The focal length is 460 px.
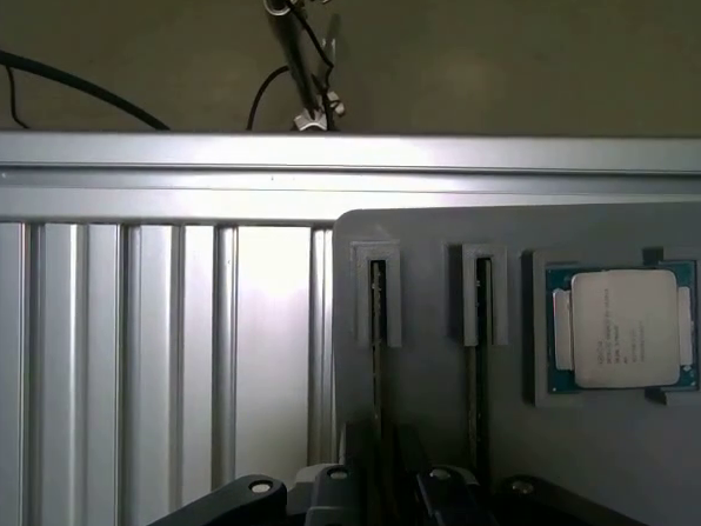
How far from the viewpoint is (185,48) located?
3.458 feet

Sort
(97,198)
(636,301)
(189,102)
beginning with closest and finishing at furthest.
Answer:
(636,301), (97,198), (189,102)

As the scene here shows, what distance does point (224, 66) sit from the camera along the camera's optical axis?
3.456 ft

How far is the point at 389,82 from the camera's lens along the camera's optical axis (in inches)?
41.31

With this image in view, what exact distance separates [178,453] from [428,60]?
3.440 feet

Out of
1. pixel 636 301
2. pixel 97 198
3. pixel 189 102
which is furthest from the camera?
pixel 189 102

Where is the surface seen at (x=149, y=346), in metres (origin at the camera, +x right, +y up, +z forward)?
(-0.083, -0.035, 0.189)

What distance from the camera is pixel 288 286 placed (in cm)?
19.0

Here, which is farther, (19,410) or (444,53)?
(444,53)

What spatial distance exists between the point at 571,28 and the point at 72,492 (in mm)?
1244

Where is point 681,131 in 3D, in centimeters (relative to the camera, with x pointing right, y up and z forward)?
(75.1, 29.9, 105.3)

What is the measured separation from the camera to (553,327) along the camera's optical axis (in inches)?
6.62

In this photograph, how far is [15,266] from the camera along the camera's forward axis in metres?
0.188

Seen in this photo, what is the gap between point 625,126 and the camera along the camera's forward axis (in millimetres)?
1054

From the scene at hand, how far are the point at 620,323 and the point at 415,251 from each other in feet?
0.253

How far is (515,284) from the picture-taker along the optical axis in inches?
6.95

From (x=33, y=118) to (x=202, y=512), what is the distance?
1.259m

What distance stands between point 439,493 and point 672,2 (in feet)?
4.491

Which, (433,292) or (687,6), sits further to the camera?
(687,6)

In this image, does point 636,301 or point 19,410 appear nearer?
point 636,301

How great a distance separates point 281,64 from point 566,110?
657 millimetres

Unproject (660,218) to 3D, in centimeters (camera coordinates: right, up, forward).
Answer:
(11.9, 1.7, 17.8)

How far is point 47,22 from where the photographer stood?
1.055 metres
